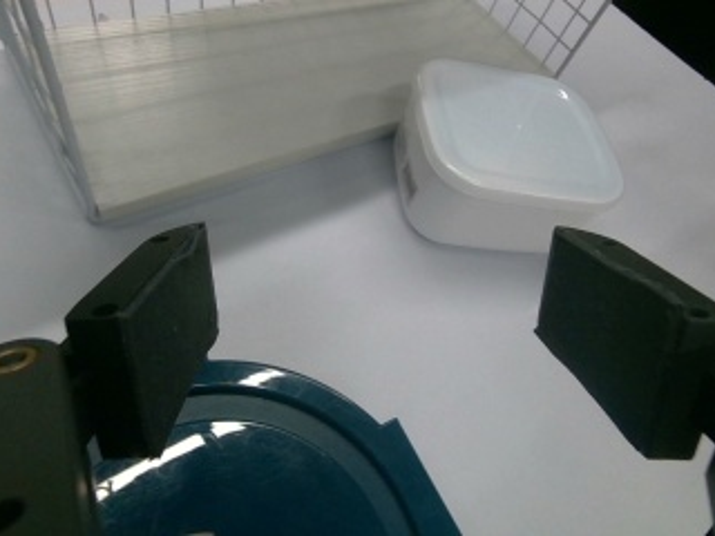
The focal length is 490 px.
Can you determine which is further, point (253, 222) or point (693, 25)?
point (693, 25)

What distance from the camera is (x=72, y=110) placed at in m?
0.273

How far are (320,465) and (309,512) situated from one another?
1.4 cm

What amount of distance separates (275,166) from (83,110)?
0.114 meters

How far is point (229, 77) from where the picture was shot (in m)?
0.321

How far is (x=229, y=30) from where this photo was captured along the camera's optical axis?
0.348m

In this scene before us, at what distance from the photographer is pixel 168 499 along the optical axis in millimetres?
137

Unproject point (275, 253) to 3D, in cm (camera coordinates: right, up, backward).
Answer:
(-4.7, 0.8, -27.5)

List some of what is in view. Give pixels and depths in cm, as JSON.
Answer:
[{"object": "white tub", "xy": [506, 157], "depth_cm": 27.1}]

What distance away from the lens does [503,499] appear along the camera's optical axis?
9.17 inches

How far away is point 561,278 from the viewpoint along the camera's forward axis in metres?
0.101

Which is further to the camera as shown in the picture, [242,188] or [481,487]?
[242,188]

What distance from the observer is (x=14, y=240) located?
238 millimetres

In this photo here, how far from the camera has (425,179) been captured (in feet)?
0.900

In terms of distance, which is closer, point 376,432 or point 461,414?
point 376,432

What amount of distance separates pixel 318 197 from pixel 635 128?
12.92 inches

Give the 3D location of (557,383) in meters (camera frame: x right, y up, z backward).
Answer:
(0.114, -0.065, -0.278)

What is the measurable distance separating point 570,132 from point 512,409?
17.3 cm
